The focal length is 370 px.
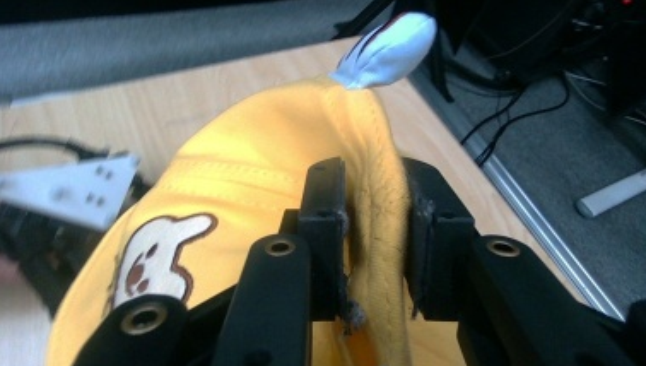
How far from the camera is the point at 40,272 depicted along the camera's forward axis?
0.861 ft

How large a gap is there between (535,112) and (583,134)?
211 millimetres

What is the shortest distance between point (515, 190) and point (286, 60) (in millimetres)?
1045

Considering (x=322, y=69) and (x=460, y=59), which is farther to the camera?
(x=460, y=59)

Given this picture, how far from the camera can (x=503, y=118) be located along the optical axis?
4.767 ft

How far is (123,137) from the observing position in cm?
42.1

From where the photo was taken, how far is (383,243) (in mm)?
87

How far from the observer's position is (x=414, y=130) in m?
0.503

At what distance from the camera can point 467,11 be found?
1325 millimetres

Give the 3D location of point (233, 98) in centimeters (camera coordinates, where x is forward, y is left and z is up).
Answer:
(47.8, 11.5, 10.9)

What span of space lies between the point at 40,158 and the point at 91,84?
3.030 feet

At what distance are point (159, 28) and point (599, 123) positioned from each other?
179.4cm

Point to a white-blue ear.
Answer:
[388,50]

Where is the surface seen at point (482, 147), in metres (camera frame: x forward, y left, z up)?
(1.350, -0.589, 0.130)

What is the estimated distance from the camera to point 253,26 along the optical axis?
4.632 ft

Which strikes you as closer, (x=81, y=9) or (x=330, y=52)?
(x=330, y=52)

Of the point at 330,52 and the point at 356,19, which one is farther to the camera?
the point at 356,19

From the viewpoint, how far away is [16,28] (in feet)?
3.921
